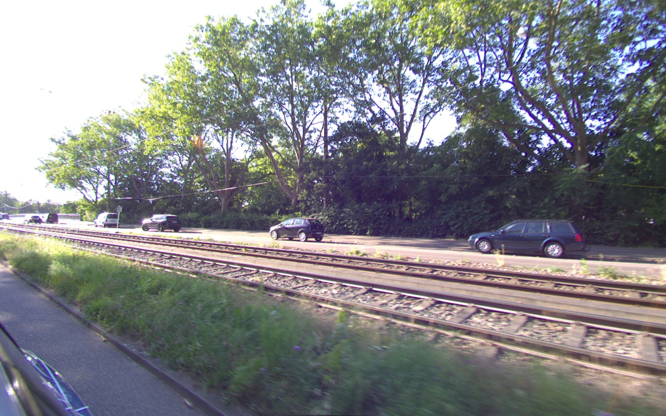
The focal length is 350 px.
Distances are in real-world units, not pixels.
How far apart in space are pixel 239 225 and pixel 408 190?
1855cm

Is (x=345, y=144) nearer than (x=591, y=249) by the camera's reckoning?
No

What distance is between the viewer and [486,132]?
20.6 meters

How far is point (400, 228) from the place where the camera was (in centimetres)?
2376

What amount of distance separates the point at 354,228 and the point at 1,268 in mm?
19415

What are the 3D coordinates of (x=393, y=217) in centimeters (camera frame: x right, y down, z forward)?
(470, 77, 2456)

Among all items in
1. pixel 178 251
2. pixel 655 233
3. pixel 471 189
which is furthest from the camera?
pixel 471 189

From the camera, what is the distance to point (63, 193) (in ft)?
208

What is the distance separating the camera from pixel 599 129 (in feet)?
62.2

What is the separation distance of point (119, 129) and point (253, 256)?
47779mm

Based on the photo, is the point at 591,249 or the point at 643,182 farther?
the point at 643,182

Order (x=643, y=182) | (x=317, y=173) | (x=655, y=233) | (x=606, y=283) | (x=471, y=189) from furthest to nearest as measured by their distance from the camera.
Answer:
(x=317, y=173)
(x=471, y=189)
(x=643, y=182)
(x=655, y=233)
(x=606, y=283)

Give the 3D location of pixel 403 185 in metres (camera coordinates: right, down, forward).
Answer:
(5.65, -1.51, 25.66)

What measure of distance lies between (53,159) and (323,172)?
62.5m

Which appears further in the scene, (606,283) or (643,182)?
(643,182)

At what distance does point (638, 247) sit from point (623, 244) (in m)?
0.62

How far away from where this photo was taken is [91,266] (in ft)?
24.0

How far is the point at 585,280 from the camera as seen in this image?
22.7 ft

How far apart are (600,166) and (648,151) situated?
3.05 metres

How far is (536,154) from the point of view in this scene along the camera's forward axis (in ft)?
64.5

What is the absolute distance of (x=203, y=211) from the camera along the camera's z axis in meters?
40.6

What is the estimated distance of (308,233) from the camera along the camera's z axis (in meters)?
21.1

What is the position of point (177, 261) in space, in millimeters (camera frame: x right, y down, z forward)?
(-4745, 1677, 10882)
